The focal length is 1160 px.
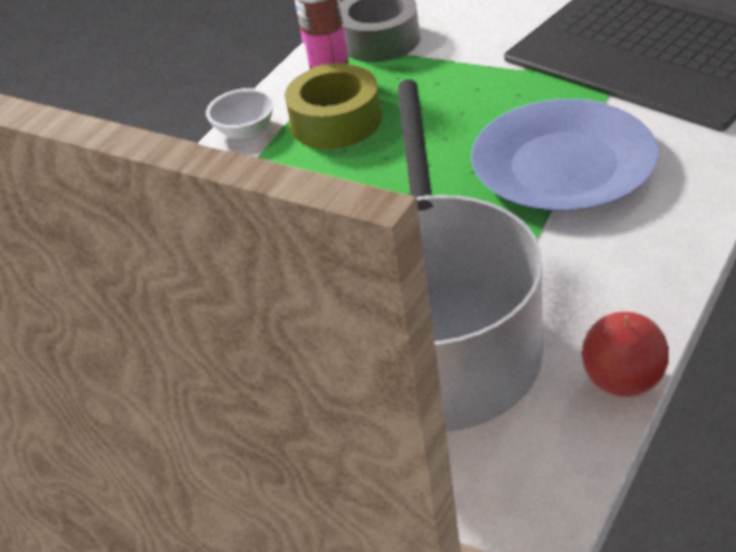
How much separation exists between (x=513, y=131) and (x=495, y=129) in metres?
0.022

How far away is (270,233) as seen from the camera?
483 millimetres

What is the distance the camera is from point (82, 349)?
63.3 cm

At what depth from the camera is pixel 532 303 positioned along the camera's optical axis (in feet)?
3.278

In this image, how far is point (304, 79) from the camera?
55.98 inches

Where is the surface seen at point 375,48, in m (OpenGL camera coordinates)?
(0.010, 0.296, -1.509)

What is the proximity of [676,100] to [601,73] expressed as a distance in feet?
0.348

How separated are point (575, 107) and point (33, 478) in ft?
2.664

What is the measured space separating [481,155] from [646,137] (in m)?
0.188

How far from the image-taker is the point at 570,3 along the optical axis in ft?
5.096

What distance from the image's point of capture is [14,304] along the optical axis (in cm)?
63.8

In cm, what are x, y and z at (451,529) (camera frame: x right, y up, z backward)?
(4.2, -12.8, -58.9)

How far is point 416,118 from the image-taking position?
117.8 cm

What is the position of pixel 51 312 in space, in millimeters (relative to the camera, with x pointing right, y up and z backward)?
(-168, -19, -623)

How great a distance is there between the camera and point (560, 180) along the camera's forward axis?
1282 mm

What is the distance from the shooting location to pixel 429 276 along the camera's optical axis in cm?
117.2

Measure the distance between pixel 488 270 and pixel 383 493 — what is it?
59.4 cm
